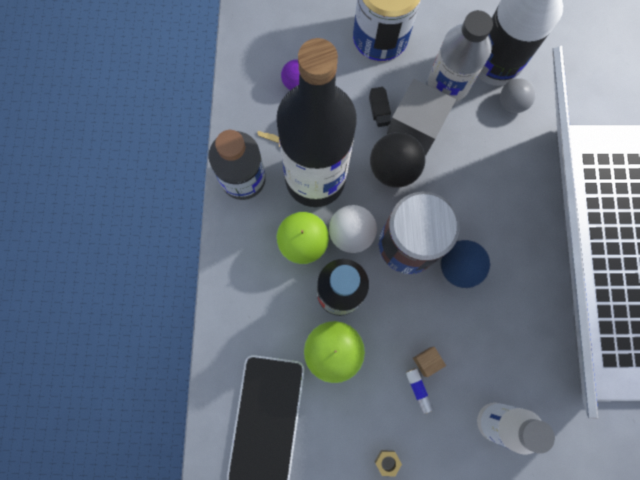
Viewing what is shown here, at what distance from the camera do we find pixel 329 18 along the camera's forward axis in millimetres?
777

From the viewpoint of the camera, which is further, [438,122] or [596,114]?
[596,114]

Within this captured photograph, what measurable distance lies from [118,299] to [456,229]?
0.986 meters

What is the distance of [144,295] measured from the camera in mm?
1367

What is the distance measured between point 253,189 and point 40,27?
44.81 inches

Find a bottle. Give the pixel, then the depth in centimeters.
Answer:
[462,56], 64.2 centimeters

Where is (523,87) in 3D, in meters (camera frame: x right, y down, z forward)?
(0.250, -0.187, 0.714)

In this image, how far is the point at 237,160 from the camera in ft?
2.052

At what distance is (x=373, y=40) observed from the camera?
2.350 ft

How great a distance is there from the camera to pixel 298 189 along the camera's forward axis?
2.187ft

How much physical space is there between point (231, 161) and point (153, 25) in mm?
1055

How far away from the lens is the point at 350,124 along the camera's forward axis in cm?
53.6

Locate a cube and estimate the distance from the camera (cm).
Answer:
[421,113], 69.0 cm

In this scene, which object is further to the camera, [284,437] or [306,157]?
[284,437]

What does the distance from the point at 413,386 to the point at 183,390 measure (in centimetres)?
79.6

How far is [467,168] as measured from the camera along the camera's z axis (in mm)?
737

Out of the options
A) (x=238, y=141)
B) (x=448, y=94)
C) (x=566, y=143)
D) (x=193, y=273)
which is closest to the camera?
(x=566, y=143)

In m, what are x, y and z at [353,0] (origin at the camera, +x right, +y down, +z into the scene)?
(0.045, -0.322, 0.782)

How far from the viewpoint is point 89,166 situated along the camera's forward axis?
142.8cm
